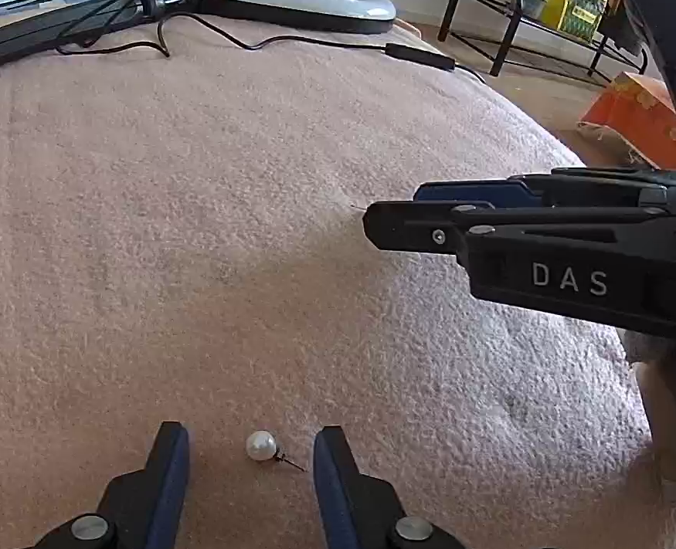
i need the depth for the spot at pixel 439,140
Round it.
0.29 m.
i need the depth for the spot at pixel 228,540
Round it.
0.11 m.
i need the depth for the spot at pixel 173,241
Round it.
0.17 m.
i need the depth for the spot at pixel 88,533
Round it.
0.06 m.
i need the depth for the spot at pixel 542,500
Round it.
0.14 m.
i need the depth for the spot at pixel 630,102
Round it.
1.27 m.
